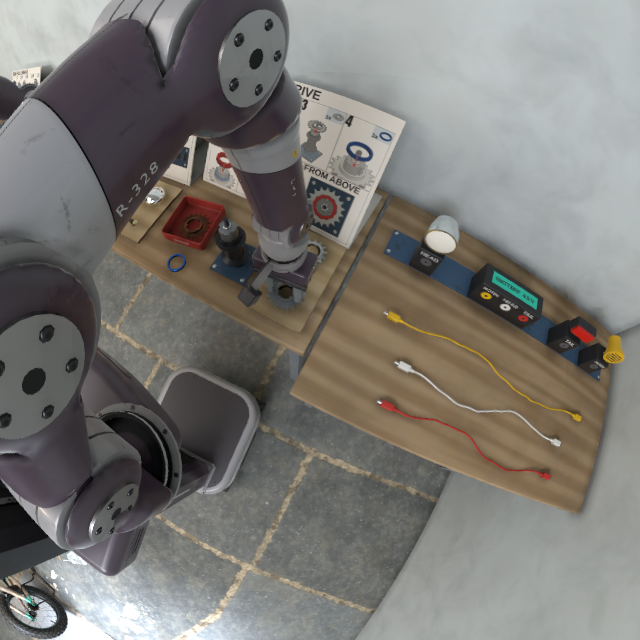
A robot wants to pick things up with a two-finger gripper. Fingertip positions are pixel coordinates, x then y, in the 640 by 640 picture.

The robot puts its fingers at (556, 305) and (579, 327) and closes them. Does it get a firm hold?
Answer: No

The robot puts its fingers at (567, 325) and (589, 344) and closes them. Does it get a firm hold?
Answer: Yes

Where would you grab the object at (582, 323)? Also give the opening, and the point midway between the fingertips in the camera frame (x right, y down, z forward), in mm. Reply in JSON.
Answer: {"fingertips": [[568, 317], [588, 345]], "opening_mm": 89, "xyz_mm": [598, 28, 559]}

